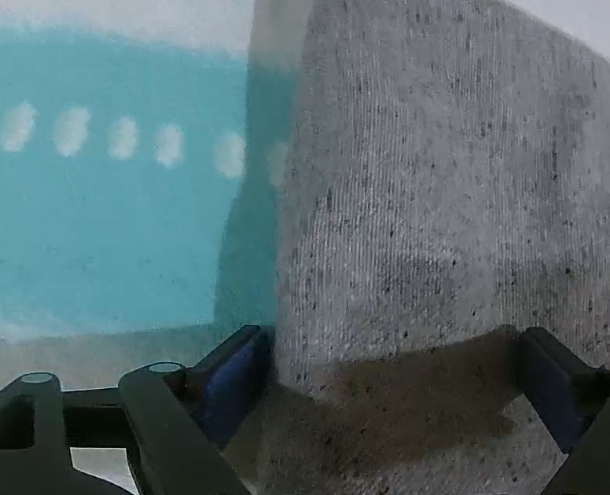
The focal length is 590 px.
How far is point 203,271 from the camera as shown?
154mm

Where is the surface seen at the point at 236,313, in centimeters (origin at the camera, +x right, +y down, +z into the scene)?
(-1.9, 1.8, 15.4)

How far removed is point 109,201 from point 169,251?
2.2 cm

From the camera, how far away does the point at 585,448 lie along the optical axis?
71mm

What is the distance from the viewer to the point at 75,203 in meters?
0.151

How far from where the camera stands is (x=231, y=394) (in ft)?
0.381

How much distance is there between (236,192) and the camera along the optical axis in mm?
166

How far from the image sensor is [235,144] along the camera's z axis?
0.172m

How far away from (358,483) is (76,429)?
0.070 meters

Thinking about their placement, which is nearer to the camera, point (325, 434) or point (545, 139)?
point (325, 434)

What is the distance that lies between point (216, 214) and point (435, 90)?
0.073m

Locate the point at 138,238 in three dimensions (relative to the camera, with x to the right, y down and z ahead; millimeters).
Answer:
(-45, -2, 152)

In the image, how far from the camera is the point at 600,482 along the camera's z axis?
0.063 metres

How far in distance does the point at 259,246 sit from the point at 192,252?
0.019m

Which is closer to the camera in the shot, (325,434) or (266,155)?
(325,434)

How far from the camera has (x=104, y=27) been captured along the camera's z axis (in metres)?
0.173

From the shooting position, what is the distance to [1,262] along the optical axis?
14.0 centimetres

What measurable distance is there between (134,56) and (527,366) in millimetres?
148

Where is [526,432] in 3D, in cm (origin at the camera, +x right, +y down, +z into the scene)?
(5.8, 5.1, 14.2)

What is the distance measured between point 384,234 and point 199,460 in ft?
0.272
